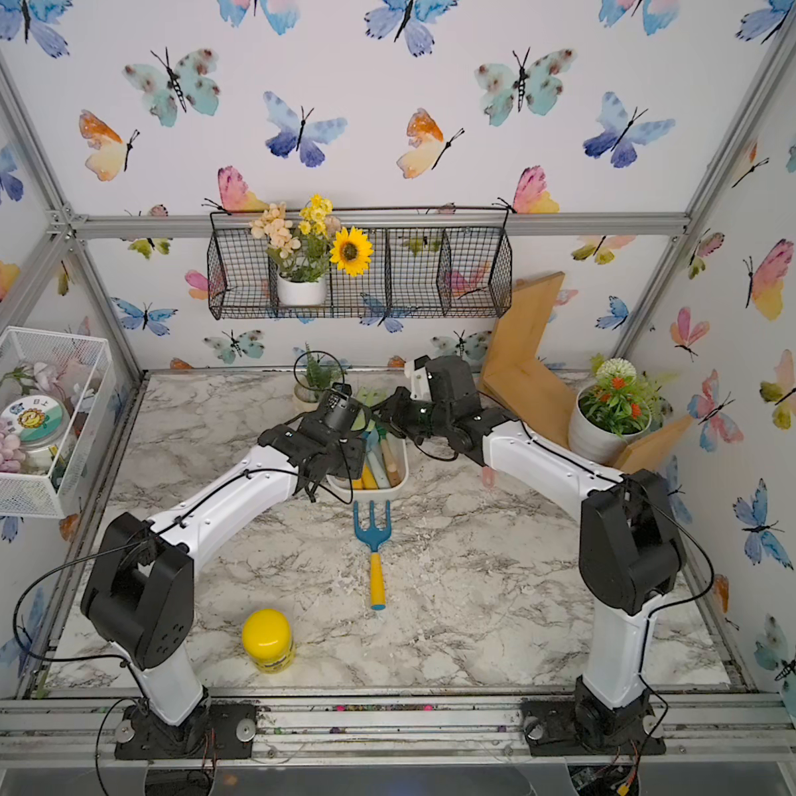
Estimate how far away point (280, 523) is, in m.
0.982
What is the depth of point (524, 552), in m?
0.944
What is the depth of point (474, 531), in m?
0.968
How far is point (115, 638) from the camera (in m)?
0.473
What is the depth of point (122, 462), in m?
1.072
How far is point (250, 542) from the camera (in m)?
0.957
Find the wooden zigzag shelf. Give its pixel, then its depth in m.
(540, 396), 1.089 m
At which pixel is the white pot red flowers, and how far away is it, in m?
(619, 406), 0.841 m
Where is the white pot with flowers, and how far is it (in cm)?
(300, 249), 87.5 cm
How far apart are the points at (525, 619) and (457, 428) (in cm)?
39.3
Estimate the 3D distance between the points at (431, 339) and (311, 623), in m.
0.701
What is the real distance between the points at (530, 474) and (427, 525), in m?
0.388
